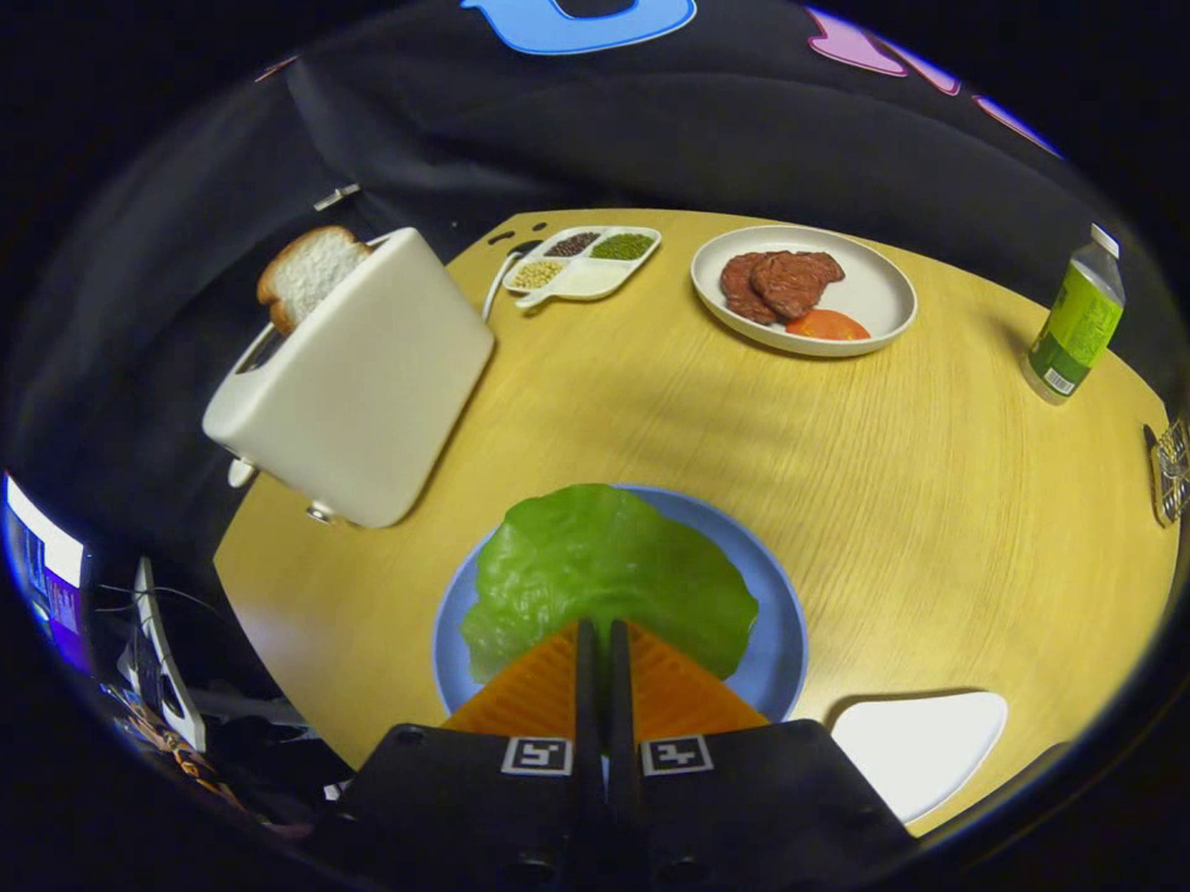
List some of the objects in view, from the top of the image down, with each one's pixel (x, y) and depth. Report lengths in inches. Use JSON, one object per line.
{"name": "bread slice", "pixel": [314, 263], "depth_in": 7.7}
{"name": "white plate", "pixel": [583, 277], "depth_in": 15.0}
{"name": "brown meat patty", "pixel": [792, 284], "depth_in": 11.2}
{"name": "white plate", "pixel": [873, 292], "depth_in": 11.4}
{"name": "brown meat patty", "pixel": [742, 298], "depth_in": 12.0}
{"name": "tomato slice", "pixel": [817, 323], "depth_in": 11.0}
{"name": "white toaster", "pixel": [353, 411], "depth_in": 9.1}
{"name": "green lettuce leaf", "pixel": [601, 553], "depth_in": 6.1}
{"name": "blue plate", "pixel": [769, 676], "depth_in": 6.5}

